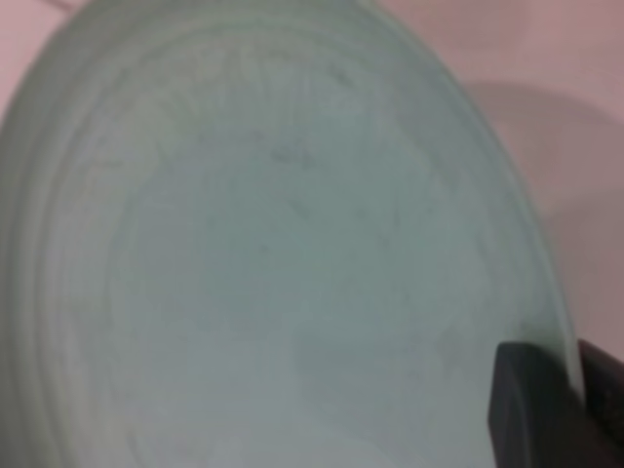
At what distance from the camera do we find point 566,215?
226 mm

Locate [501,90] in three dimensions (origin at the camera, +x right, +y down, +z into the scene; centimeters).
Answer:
(8.1, -6.2, 24.8)

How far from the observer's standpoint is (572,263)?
8.80 inches

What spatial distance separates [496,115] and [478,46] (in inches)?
1.29

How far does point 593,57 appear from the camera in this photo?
22.4 centimetres

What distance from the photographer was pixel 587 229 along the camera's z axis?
0.221 metres

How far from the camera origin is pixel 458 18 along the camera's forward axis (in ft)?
0.861

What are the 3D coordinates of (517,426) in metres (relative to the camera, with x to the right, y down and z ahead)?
(0.036, 0.032, 0.102)

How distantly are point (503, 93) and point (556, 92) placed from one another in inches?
0.84

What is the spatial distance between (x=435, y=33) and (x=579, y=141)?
8.5cm

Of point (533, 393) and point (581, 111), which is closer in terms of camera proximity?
point (533, 393)

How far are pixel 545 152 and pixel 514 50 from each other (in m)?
0.046

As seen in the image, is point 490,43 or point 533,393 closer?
point 533,393

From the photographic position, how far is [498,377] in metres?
0.126

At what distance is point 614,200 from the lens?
0.215m

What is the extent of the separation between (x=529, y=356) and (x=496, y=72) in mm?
166

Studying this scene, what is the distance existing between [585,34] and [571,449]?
188 mm

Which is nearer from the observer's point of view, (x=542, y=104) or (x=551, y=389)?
(x=551, y=389)

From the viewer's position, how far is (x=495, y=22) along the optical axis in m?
0.251

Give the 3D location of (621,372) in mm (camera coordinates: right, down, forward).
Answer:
(58, 25, 109)

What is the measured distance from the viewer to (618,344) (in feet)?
0.697
